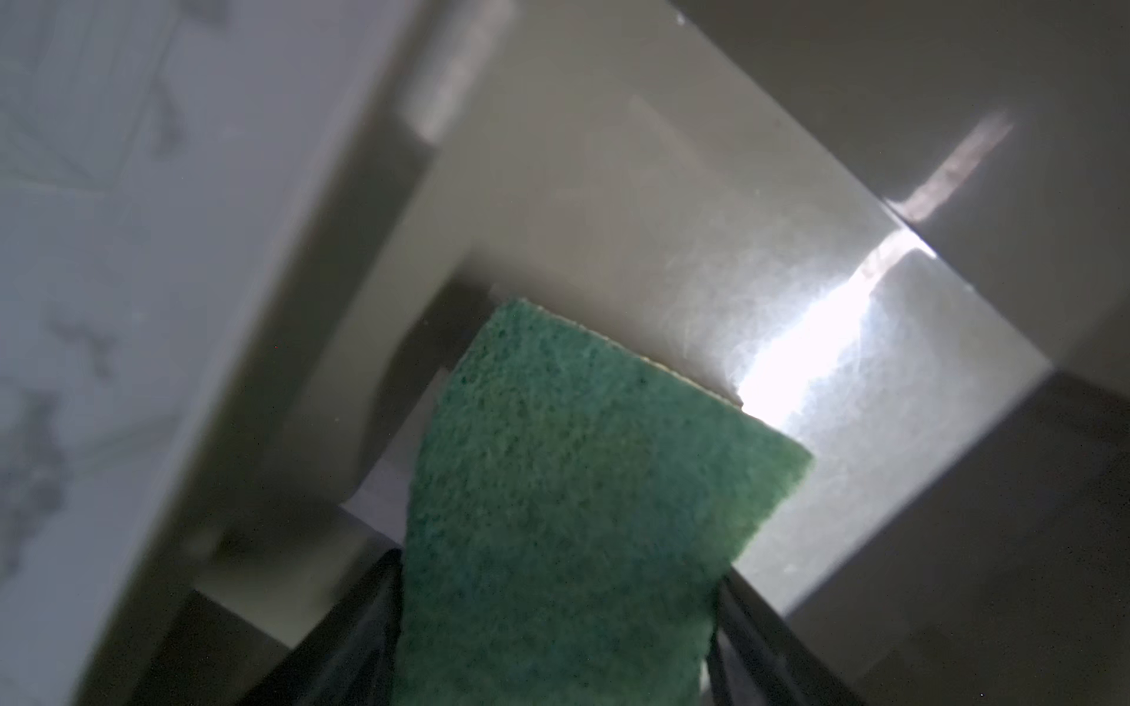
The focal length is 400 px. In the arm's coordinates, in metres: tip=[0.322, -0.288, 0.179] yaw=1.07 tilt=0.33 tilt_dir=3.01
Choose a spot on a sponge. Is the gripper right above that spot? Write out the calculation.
Sponge: at (581, 489)
Where the gripper would land: (556, 571)
Gap right in the image ≈ 0.007 m
Gap up in the image ≈ 0.028 m
Image right, in the arm's axes = (cos(yaw), sin(yaw)) = (cos(1.07), sin(1.07)) = (0.480, 0.877)
Image up, in the arm's axes = (-sin(yaw), cos(yaw)) = (-0.877, 0.480)
Move = gap right * image right + gap up * image up = 0.007 * (0.480, 0.877) + 0.028 * (-0.877, 0.480) = (-0.021, 0.020) m
New position = tip + move = (0.322, -0.288) + (-0.021, 0.020) = (0.301, -0.268) m
Distance to move = sqrt((-0.021)^2 + 0.020^2) = 0.029 m
Lined up (within 0.02 m)? 0.029 >= 0.02, so no
